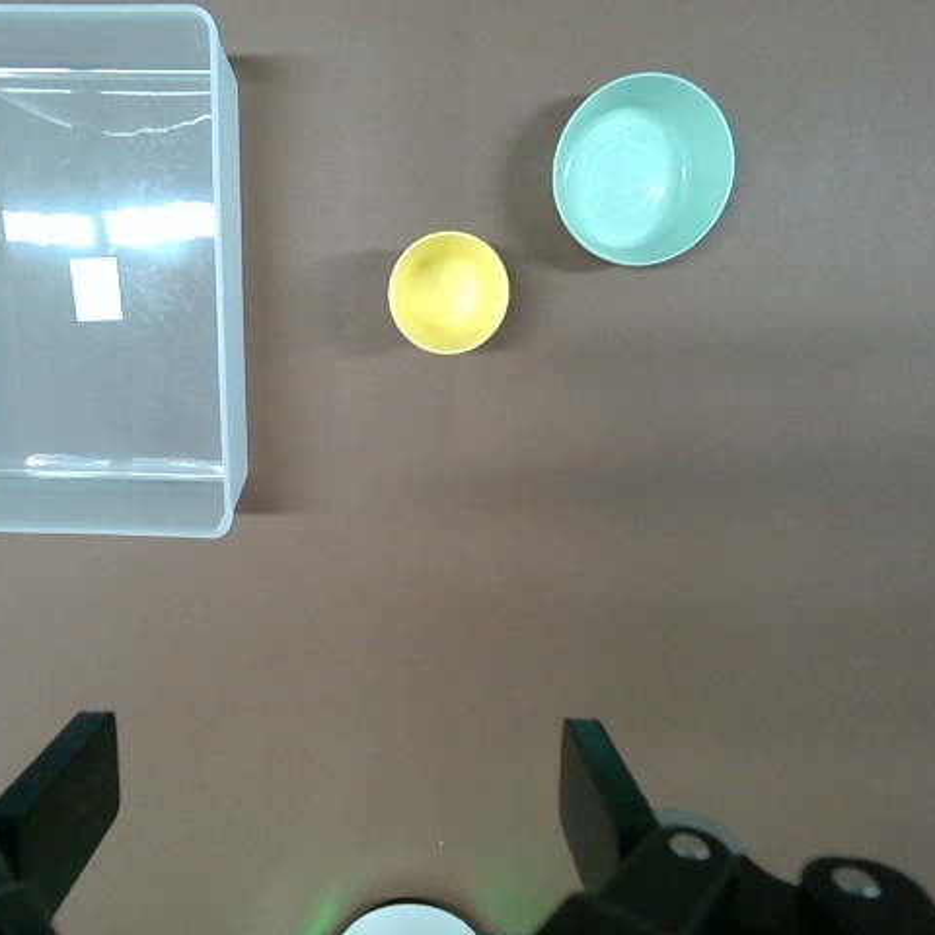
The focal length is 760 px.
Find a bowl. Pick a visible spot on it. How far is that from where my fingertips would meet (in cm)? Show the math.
Where the fingertips would meet: at (340, 761), depth ≈ 16.4 cm
Bowl: at (643, 154), depth ≈ 53.3 cm
Forward = object depth − fingertip depth = 53.3 − 16.4 = 36.9 cm
Right of the fingertips ≈ 19.2 cm
Down from the fingertips ≈ -29.0 cm
Straight-line distance = √(forward² + right² + down²) = √(36.9² + 19.2² + (-29.0)²) = 50.7 cm
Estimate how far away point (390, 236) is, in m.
0.552
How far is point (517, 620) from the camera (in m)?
0.626
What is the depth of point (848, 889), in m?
0.094
